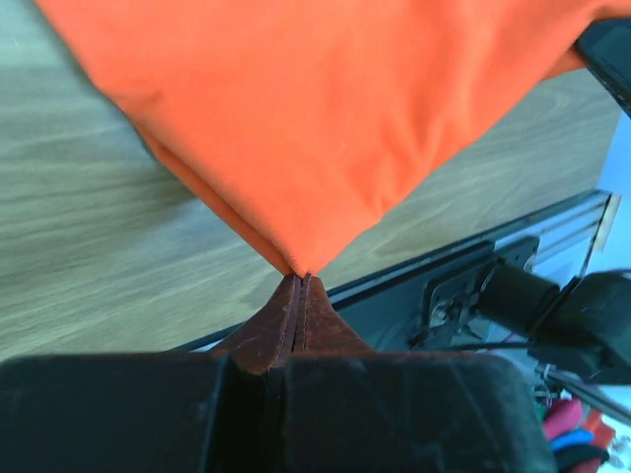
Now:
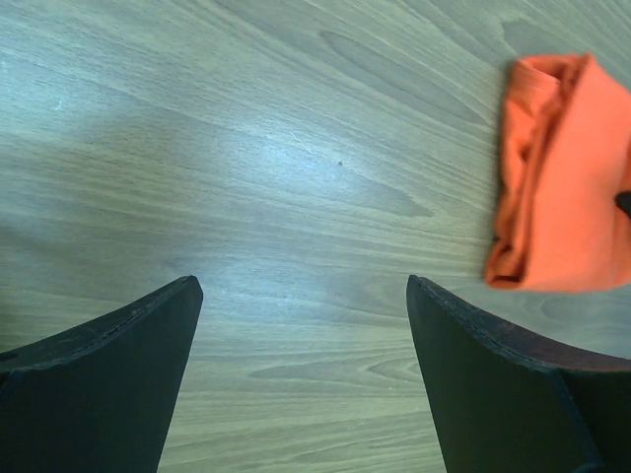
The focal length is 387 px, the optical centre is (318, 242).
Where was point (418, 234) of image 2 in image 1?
out of view
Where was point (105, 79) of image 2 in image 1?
out of view
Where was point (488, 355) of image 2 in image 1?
on the gripper
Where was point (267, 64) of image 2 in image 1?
out of view
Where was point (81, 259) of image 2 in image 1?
out of view
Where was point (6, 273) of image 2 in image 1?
out of view
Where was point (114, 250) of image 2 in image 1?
out of view
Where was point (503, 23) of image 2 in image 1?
out of view
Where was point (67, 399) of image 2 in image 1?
on the gripper
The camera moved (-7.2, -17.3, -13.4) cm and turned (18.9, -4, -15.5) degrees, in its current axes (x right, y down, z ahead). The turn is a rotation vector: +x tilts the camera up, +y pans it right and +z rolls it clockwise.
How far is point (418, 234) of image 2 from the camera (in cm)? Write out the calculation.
Match in image 1: out of view, so can't triangulate
Estimated depth ≈ 29.4 cm
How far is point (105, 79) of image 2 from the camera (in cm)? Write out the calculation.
Match in image 1: out of view, so can't triangulate
Estimated depth ≈ 17.8 cm
